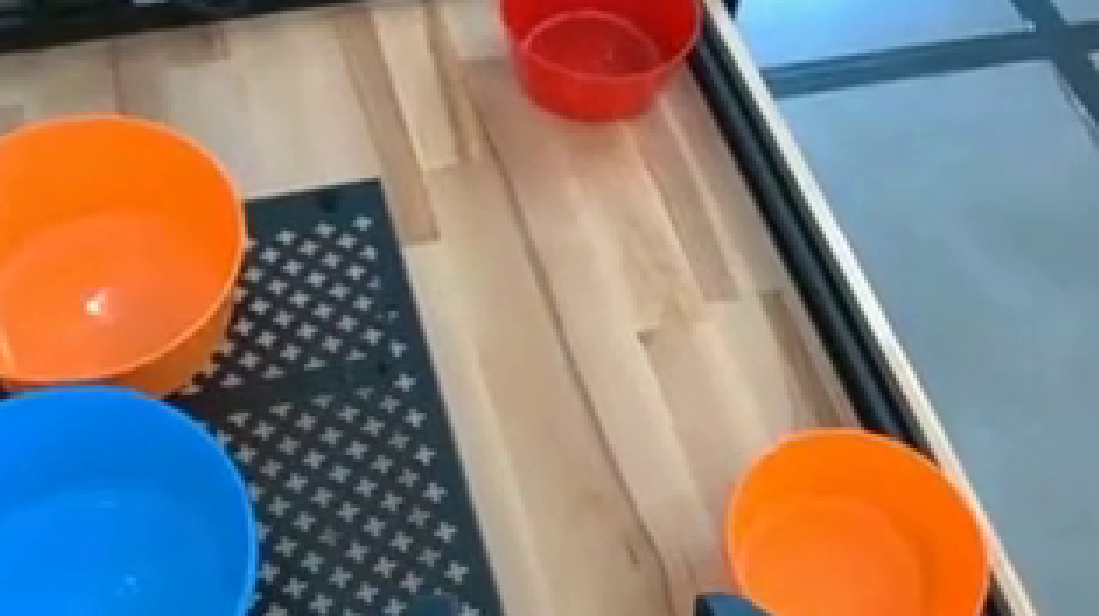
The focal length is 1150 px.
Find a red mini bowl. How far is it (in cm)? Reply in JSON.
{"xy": [596, 1], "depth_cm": 72.4}
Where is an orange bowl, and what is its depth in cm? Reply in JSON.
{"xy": [75, 236], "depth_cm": 45.3}
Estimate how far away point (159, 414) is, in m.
0.368
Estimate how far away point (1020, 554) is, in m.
1.493
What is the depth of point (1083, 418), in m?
1.601
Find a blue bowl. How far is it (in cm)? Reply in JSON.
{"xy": [54, 575], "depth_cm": 38.1}
